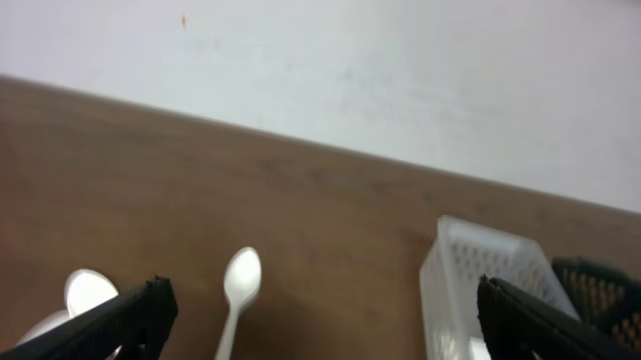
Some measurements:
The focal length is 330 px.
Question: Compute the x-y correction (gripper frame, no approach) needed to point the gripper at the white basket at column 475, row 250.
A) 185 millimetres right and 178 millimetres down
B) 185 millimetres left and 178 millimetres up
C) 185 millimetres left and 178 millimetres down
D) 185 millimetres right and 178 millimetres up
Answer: A)

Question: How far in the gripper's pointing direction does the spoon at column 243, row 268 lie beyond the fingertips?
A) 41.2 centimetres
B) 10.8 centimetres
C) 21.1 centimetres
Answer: C)

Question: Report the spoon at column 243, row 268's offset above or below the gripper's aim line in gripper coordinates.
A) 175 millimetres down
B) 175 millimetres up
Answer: A)

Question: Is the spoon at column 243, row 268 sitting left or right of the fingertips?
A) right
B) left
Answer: B)

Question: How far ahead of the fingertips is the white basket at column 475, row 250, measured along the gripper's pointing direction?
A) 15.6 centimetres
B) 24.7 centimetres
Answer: B)

